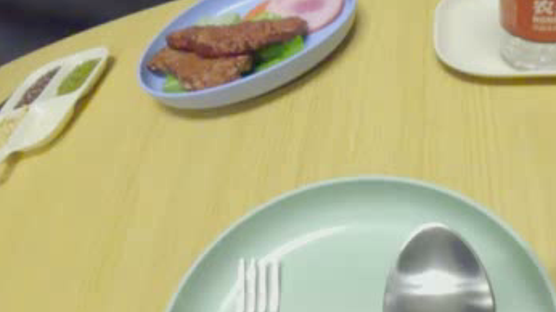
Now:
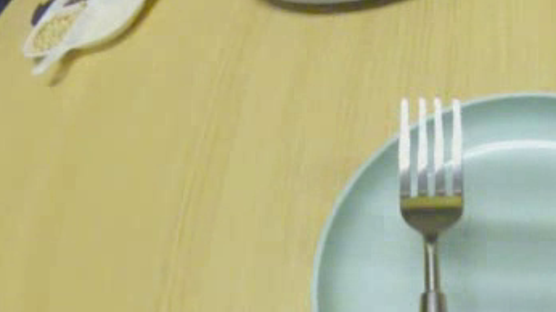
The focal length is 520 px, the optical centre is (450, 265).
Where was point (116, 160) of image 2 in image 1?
[42, 253]
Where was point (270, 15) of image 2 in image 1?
[166, 120]
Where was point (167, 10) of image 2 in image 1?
[91, 115]
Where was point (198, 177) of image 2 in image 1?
[98, 270]
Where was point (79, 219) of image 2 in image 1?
[13, 303]
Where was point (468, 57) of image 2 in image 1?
[318, 149]
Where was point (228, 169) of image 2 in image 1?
[120, 263]
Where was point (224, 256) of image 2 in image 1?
out of view
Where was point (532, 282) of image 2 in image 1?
out of view
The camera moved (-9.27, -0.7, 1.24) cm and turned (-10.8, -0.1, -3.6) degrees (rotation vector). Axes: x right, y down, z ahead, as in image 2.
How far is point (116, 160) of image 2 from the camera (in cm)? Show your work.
Match in image 1: (42, 253)
Lens distortion: too large to triangulate
Depth by eye ≈ 29.9 cm
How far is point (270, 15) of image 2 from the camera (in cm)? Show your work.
Match in image 1: (166, 120)
Lens distortion: too large to triangulate
Depth by eye ≈ 33.0 cm
